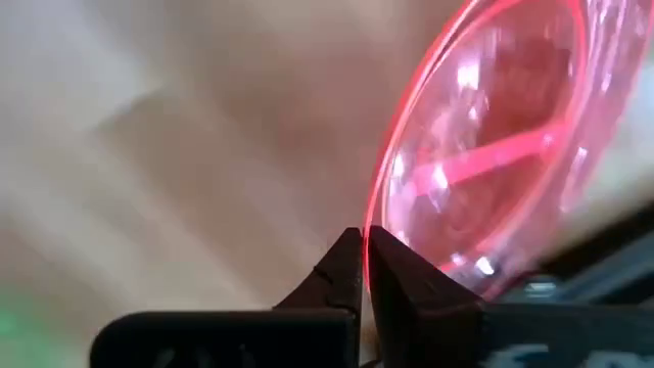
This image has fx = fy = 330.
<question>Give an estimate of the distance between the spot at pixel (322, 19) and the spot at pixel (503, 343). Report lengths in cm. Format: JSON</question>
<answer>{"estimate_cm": 13.3}</answer>
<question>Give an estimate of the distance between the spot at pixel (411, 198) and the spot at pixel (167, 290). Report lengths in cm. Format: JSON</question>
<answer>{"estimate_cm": 13.7}</answer>
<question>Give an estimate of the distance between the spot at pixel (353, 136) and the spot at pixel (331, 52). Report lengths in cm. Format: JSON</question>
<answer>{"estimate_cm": 3.8}</answer>
